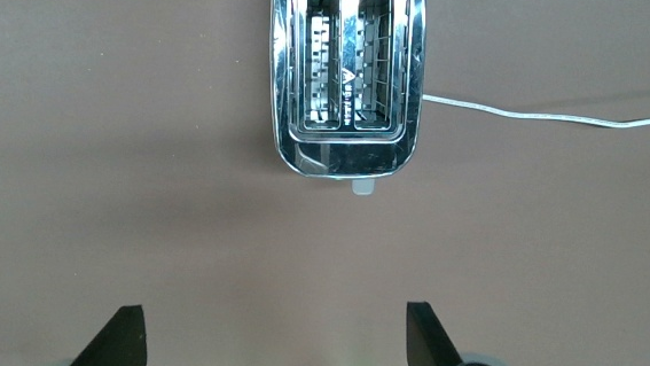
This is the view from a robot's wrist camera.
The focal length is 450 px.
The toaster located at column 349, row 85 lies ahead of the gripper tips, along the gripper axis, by 29.6 centimeters.
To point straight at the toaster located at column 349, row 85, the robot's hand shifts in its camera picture up.
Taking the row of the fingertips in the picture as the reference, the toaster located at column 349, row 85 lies above it.
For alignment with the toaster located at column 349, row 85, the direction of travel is right.
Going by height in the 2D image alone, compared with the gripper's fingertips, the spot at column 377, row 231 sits higher.
